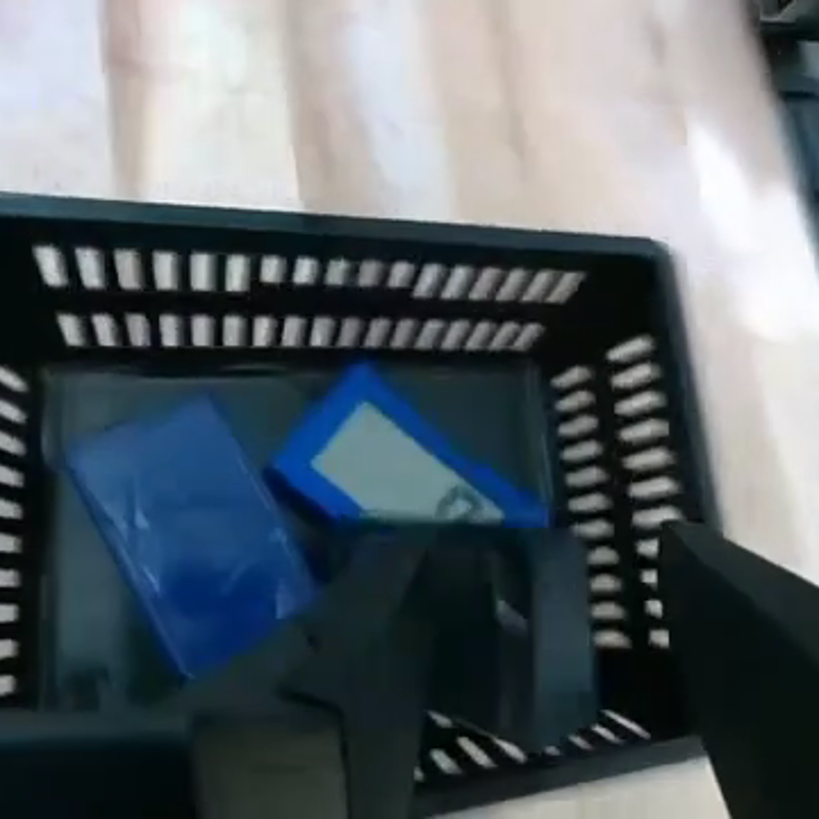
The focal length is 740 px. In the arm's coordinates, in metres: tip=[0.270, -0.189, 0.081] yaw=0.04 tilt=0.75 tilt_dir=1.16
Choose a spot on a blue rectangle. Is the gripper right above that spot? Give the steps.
Blue rectangle: pixel (183, 508)
Where the gripper would land: (506, 557)
Gap right in the image ≈ -0.051 m
Gap up in the image ≈ 0.015 m
Image right, in the arm's axes = (cos(yaw), sin(yaw)) = (cos(0.04), sin(0.04)) = (0.999, 0.040)
Image up, in the arm's axes = (-sin(yaw), cos(yaw)) = (-0.040, 0.999)
Move = gap right × image right + gap up × image up = -0.051 × (0.999, 0.040) + 0.015 × (-0.040, 0.999) = (-0.052, 0.013) m
Goal = tip + move = (0.270, -0.189) + (-0.052, 0.013) = (0.218, -0.176) m
Distance to move = √((-0.052)² + 0.013²) = 0.054 m
Lined up (within 0.02 m)? 0.054 ≥ 0.02, so no
